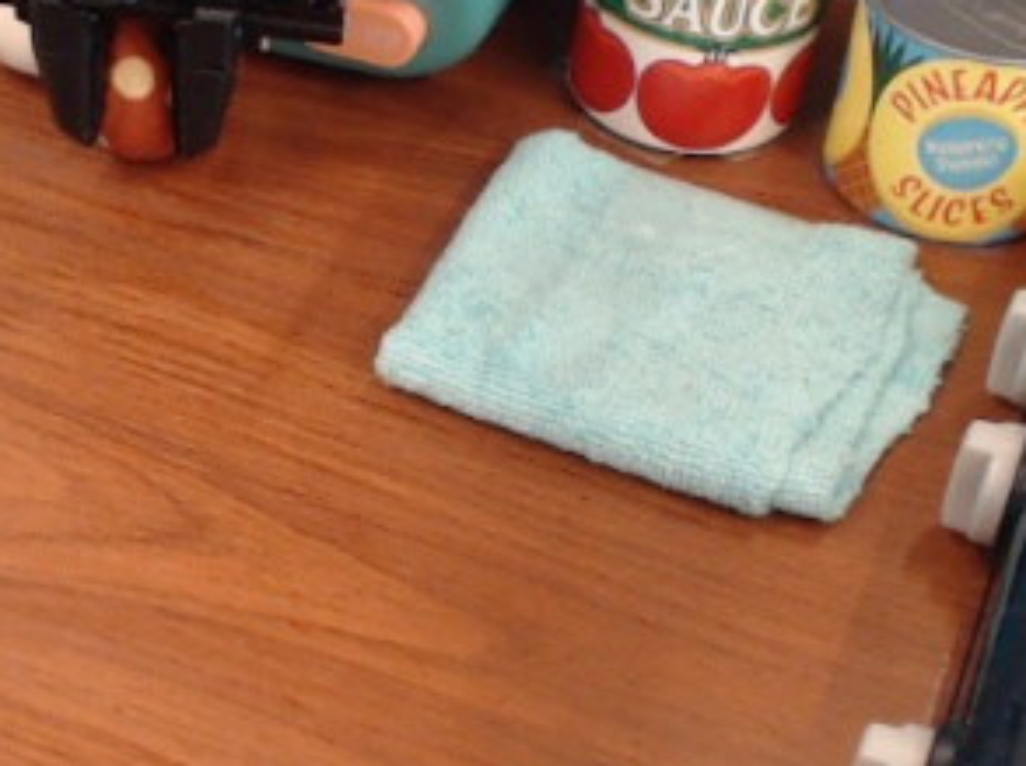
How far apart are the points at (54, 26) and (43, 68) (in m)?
0.015
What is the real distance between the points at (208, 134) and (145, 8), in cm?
3.8
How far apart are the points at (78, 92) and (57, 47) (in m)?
0.016
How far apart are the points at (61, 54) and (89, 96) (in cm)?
1.8
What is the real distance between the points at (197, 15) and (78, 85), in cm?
3.9
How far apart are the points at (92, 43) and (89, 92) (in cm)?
1.2
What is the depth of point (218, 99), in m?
0.536
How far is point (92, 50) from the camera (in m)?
0.539
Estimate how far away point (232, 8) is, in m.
0.513
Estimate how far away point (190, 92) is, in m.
0.535
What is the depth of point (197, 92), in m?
0.534
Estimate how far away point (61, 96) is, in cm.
54.1
